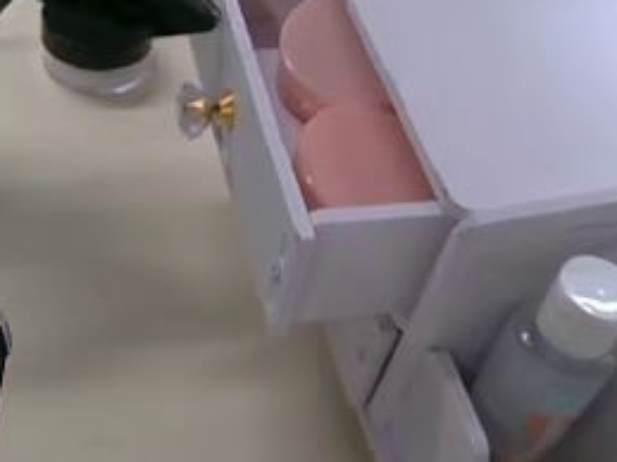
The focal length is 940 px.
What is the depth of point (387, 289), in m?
0.280
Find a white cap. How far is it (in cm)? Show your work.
Position in the image: (587, 308)
Edges: (565, 354), (611, 263)
Span in pixels = sqrt((611 - 565)^2 + (354 - 263)^2) = 102 px
Actual span ≈ 2.8 cm
Depth = focal length * actual span / span in pixels = 940 * 2.8 / 102 = 25.8 cm
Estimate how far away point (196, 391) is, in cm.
34.5
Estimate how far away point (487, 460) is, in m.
0.280
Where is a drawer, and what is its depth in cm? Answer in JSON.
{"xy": [332, 260], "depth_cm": 26.1}
